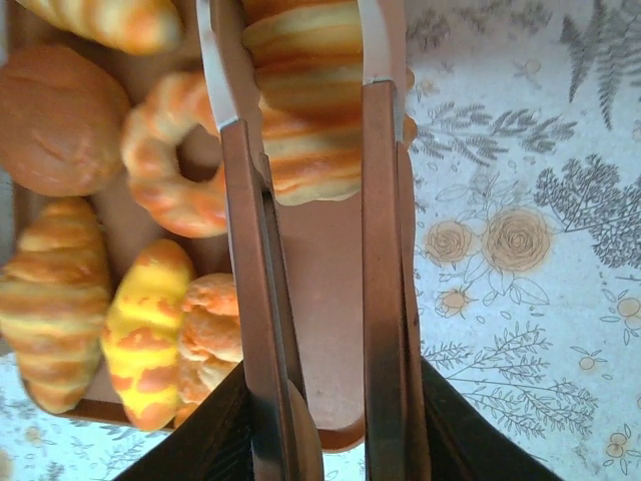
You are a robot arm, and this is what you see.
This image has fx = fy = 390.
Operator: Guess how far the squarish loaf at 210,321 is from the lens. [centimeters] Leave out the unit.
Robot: 23
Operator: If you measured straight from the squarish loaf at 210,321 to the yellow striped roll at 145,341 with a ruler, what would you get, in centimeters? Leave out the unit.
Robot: 5
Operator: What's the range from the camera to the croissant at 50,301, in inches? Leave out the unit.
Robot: 10
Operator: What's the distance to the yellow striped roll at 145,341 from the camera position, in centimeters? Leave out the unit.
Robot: 24
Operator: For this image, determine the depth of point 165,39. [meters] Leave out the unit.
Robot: 0.24
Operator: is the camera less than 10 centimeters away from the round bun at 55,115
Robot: nope
